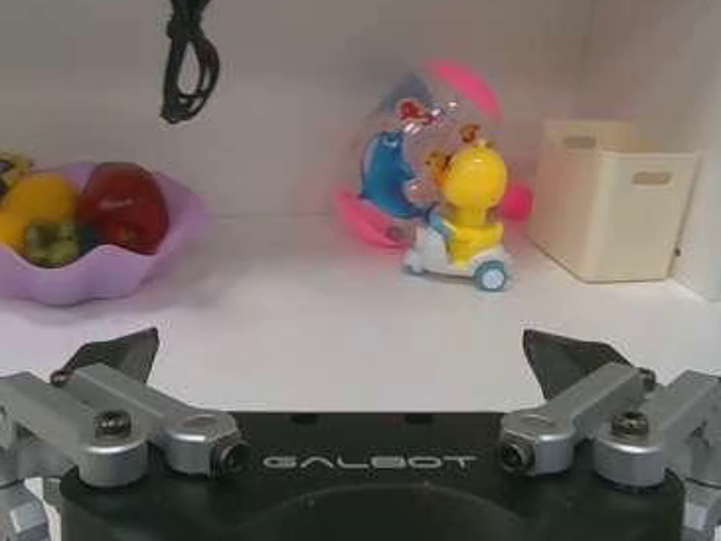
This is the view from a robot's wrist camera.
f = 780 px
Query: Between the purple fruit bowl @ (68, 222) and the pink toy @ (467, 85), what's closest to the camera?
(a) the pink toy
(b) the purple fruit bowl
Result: (b)
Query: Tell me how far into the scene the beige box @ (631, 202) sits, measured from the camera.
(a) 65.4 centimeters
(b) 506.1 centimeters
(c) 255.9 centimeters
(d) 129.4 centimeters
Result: (a)
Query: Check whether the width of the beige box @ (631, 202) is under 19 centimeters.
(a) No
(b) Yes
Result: (b)
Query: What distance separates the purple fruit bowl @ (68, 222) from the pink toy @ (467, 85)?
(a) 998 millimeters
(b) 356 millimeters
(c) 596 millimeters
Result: (b)
